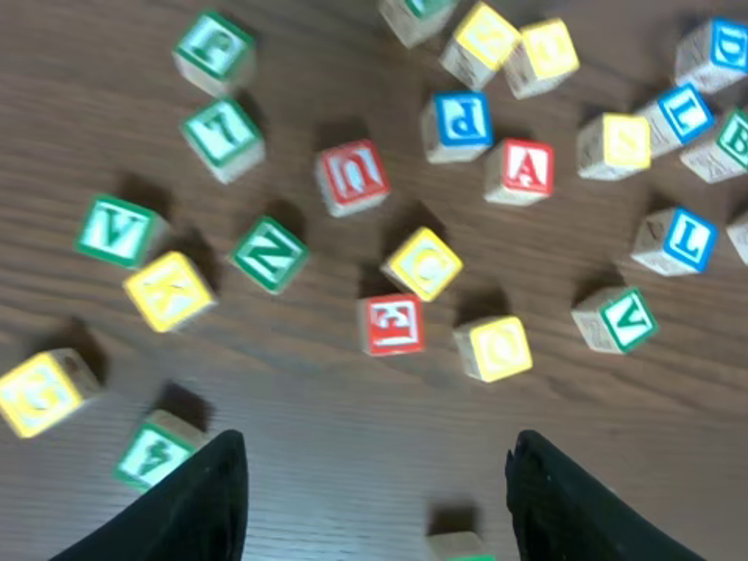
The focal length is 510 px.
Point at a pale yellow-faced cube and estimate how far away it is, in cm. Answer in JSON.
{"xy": [486, 38], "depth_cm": 28.7}
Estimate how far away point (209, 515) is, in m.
0.078
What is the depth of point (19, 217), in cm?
26.6
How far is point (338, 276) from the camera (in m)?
0.294
